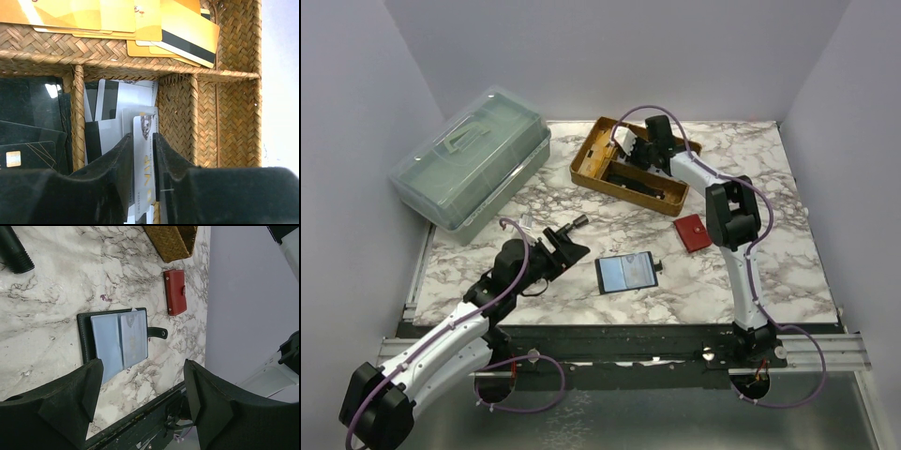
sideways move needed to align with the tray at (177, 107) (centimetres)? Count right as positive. +3.0
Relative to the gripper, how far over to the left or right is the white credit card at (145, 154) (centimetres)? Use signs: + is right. +0.1
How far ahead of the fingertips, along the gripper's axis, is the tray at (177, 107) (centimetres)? 2.7
